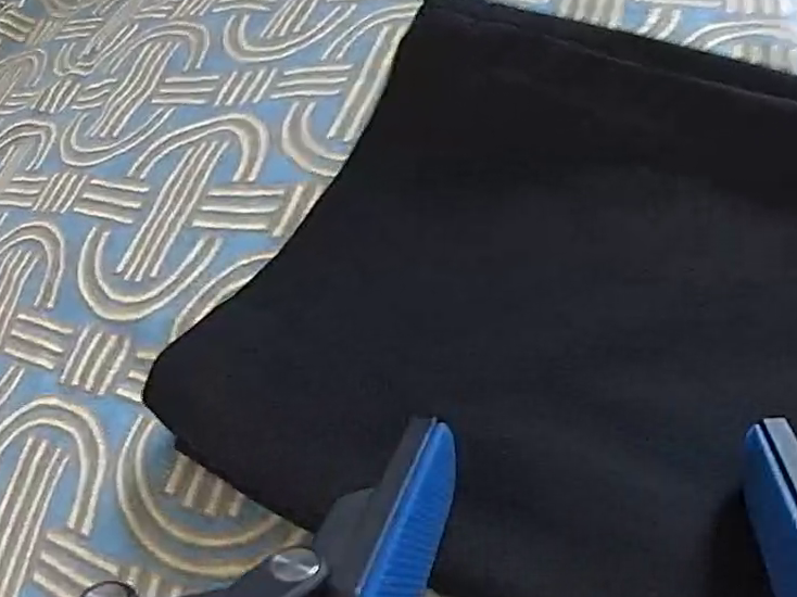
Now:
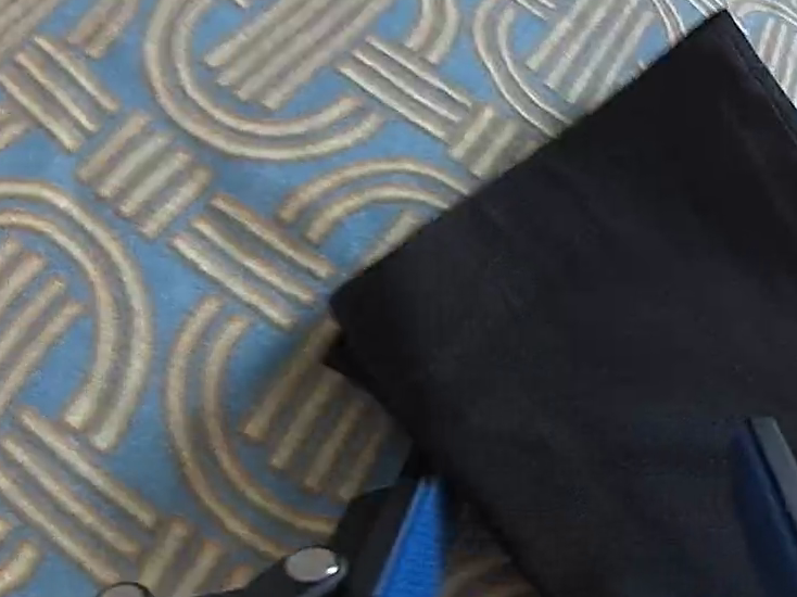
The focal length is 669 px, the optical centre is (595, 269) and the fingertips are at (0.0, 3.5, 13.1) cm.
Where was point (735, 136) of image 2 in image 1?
[492, 79]
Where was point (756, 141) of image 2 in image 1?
[520, 70]
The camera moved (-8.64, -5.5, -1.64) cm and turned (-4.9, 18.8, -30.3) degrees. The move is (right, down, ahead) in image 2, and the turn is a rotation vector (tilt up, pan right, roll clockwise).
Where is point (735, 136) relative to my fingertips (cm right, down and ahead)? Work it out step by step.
Match in image 1: (492, 79)
Lens distortion: small
Corrected for the turn = (492, 79) rotated by (4.9, -18.8, 30.3) degrees = (396, -92)
Disparity in x = 396 - 735 = -339 px
Pixels from centre = 396 - 595 = -199 px
Depth = (focal length * move right - pixels from centre * move ahead) / disparity = (669 * (-8.64) - (-199) * (-1.64)) / (-339) = (-5780.16 - 326.36) / (-339) = -6106.52 / (-339) = 18.0 cm
Right of the camera ≈ 3.9 cm
Down from the camera ≈ -3.7 cm
From the fingertips = (right, down, depth) - fingertips = (3.9, -3.7, 18.0) - (0.0, 3.5, 13.1) = (3.9, -7.2, 4.9) cm
Between the fingers? no
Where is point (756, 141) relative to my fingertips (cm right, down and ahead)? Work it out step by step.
Match in image 1: (520, 70)
Lens distortion: small
Corrected for the turn = (520, 70) rotated by (4.9, -18.8, 30.3) degrees = (429, -80)
Disparity in x = 429 - 756 = -327 px
Pixels from centre = 429 - 595 = -166 px
Depth = (focal length * move right - pixels from centre * move ahead) / disparity = (669 * (-8.64) - (-166) * (-1.64)) / (-327) = (-5780.16 - 272.24) / (-327) = -6052.4 / (-327) = 18.5 cm
Right of the camera ≈ 4.6 cm
Down from the camera ≈ -3.6 cm
From the fingertips = (right, down, depth) - fingertips = (4.6, -3.6, 18.5) - (0.0, 3.5, 13.1) = (4.6, -7.1, 5.4) cm
Between the fingers? no
